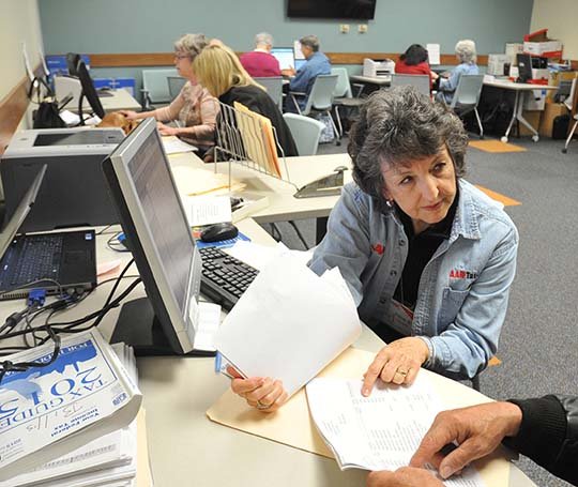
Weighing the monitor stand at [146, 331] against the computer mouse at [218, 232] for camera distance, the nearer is the monitor stand.
